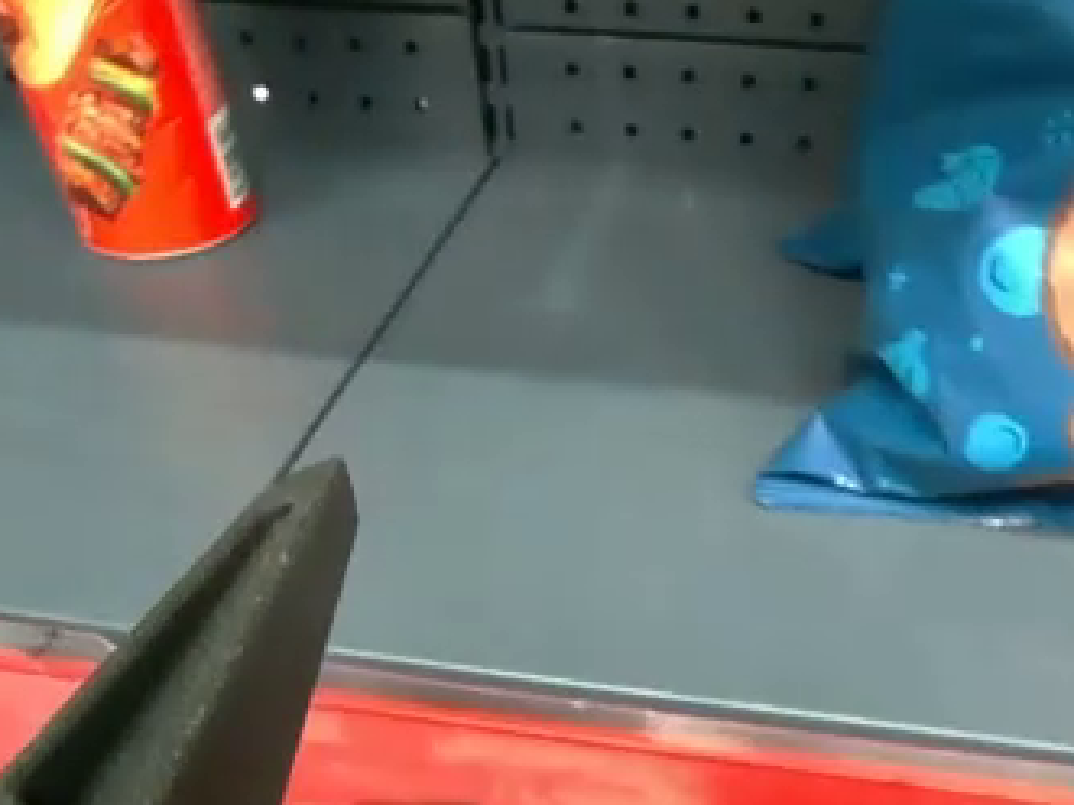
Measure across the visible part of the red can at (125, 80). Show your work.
Physical size ≈ 6.7 cm
Opposite edges: (32, 120), (205, 47)
Apparent size = √((205 - 32)² + (120 - 47)²) = 188 px
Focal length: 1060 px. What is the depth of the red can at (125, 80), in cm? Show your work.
Depth = focal length × physical size / apparent size = 1060 × 6.7 / 188 = 37.8 cm
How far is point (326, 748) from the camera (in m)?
0.255
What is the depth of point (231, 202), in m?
0.411
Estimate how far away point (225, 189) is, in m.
0.406
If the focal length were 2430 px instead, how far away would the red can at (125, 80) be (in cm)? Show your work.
Depth = focal length × physical size / apparent size = 2430 × 6.7 / 188 = 86.6 cm
